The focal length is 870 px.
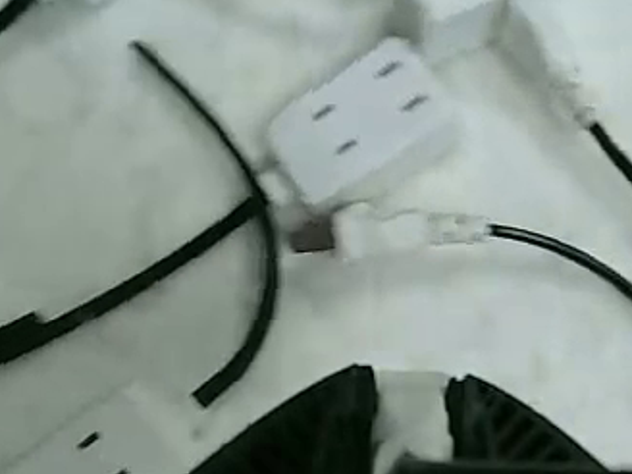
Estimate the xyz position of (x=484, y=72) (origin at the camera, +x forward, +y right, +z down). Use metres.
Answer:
(0.255, 0.049, -0.049)

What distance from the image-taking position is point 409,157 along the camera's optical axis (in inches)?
9.42

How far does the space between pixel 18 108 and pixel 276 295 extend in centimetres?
10.2

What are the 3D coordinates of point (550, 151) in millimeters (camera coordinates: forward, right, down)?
(244, 67, -25)

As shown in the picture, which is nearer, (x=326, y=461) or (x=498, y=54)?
(x=326, y=461)

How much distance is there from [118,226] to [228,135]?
4.1 centimetres

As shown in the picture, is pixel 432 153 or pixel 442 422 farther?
pixel 432 153

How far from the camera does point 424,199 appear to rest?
0.248 metres

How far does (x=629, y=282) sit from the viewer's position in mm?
228

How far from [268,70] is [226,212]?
0.046 metres

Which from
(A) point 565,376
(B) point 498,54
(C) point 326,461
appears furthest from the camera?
(B) point 498,54

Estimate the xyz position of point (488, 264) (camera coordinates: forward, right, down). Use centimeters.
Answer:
(23.9, 4.8, 0.8)

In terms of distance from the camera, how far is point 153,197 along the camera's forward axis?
0.266m

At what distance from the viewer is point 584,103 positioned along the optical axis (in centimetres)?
23.2

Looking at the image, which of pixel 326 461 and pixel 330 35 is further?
pixel 330 35

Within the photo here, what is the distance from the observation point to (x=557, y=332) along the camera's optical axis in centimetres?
22.9

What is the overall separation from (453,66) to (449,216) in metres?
0.052

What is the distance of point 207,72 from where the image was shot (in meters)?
0.274

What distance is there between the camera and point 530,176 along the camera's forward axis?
0.798 ft

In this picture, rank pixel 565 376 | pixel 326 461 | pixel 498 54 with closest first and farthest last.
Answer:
pixel 326 461 → pixel 565 376 → pixel 498 54

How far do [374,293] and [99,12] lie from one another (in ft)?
0.412

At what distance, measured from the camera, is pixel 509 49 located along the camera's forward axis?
0.819ft

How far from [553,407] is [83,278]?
13.8 centimetres
